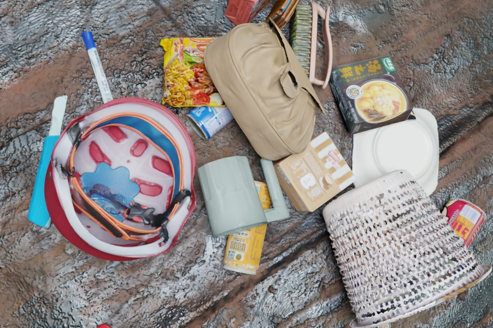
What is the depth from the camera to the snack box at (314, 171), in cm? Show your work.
Edge pixels: (285, 193), (342, 155)
True span parallel to the image plane ≈ 11.1 cm
Apparent span = sqrt((342 - 285)^2 + (193 - 155)^2) = 69 px
Focal length ≈ 500 px
Distance = focal length * true span / apparent span = 500 * 11.1 / 69 = 80.4 cm
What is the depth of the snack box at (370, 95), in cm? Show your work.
Edge pixels: (337, 102), (402, 84)
True span parallel to the image plane ≈ 11.4 cm
Apparent span = sqrt((402 - 337)^2 + (102 - 84)^2) = 67 px
Distance = focal length * true span / apparent span = 500 * 11.4 / 67 = 85.1 cm
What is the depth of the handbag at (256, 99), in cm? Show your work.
Edge pixels: (230, 30), (302, 151)
True span parallel to the image plane ≈ 20.8 cm
Apparent span = sqrt((302 - 230)^2 + (151 - 30)^2) = 141 px
Distance = focal length * true span / apparent span = 500 * 20.8 / 141 = 73.8 cm
